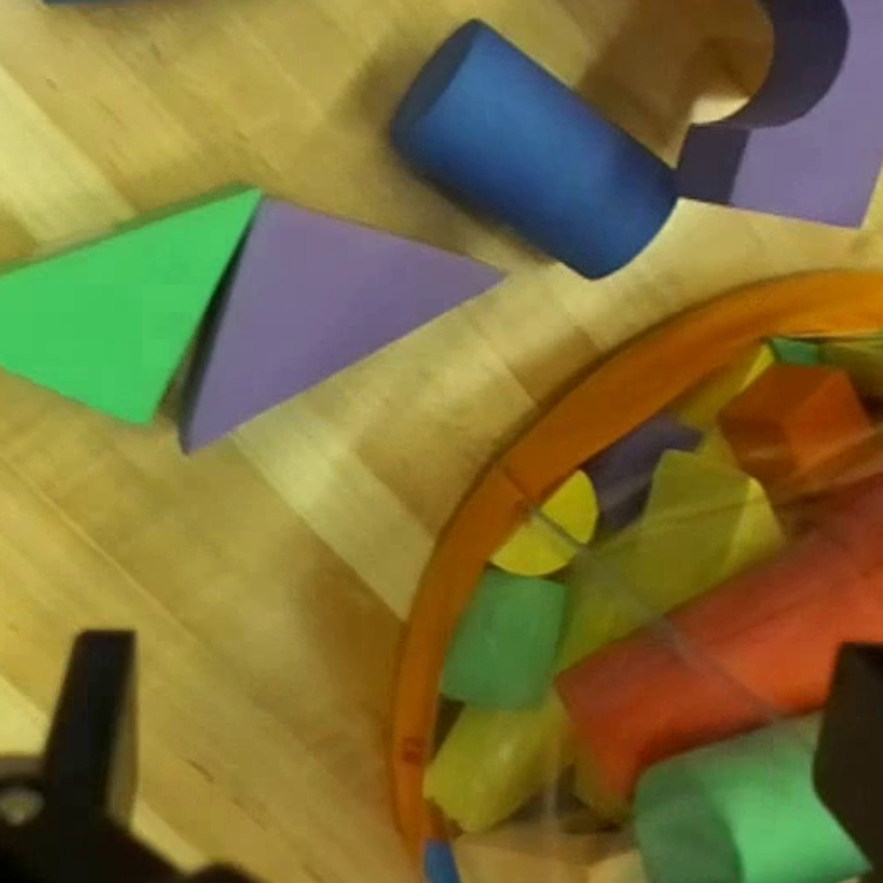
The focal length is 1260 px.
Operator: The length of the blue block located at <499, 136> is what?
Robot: 0.078 meters
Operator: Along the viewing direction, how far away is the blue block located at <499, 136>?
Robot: 0.335 meters
